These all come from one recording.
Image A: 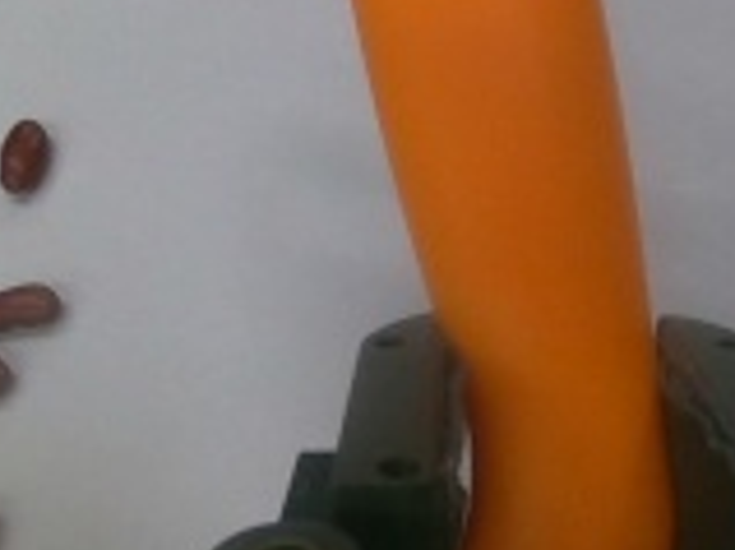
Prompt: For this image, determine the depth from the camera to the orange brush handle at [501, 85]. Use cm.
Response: approximately 8.0 cm

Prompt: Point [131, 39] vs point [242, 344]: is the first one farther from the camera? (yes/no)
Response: yes

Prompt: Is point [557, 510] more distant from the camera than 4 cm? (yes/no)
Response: yes

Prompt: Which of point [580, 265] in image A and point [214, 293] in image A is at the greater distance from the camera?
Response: point [214, 293] in image A

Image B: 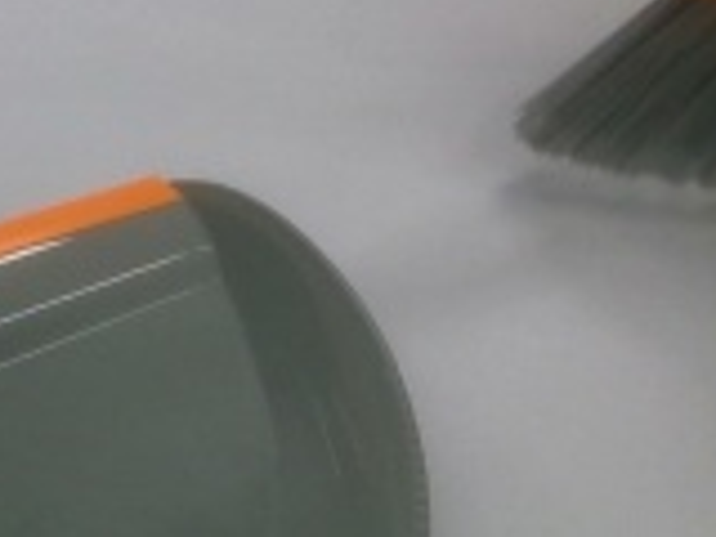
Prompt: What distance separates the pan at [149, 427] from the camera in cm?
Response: approximately 19.9 cm

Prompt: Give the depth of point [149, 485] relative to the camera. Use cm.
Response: approximately 19.1 cm

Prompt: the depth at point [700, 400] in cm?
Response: approximately 24.2 cm

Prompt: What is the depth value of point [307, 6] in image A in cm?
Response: approximately 20.8 cm

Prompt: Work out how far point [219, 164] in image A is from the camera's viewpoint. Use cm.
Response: approximately 19.3 cm

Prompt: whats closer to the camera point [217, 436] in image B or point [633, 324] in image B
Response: point [217, 436] in image B

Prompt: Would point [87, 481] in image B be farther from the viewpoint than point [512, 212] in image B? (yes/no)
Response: no

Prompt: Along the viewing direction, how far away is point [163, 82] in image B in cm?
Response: approximately 28.8 cm

